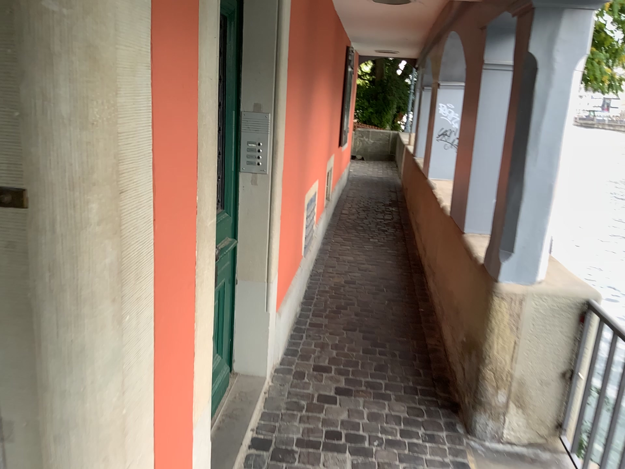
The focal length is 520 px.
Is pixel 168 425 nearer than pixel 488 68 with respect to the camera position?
Yes

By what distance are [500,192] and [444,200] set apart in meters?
1.88

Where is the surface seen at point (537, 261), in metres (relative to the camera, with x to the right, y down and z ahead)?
(1.00, 0.12, 2.26)

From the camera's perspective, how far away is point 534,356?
2297 millimetres

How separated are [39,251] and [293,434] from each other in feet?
5.74

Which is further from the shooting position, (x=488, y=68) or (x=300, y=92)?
(x=300, y=92)

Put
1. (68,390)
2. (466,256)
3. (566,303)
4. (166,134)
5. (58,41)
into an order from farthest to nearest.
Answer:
(466,256)
(566,303)
(166,134)
(68,390)
(58,41)

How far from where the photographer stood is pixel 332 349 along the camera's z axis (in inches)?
122

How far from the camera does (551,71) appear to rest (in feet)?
6.63

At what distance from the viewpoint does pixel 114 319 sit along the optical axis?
35.0 inches

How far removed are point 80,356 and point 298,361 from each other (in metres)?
2.13

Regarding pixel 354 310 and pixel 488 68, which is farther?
pixel 354 310

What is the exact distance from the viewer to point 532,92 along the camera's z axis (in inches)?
81.1

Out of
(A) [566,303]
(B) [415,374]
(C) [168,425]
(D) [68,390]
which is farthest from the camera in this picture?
(B) [415,374]

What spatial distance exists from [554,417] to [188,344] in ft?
6.08

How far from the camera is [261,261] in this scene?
2588mm

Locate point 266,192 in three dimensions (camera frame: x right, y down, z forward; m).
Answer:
(-0.20, -0.20, 2.54)

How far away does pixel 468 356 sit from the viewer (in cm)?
249

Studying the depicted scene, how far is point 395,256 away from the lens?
16.4ft

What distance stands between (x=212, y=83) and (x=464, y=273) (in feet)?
6.10

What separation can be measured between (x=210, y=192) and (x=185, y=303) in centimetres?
32

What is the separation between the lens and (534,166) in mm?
2115

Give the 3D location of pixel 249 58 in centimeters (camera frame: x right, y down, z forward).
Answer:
(-26, -78, 231)
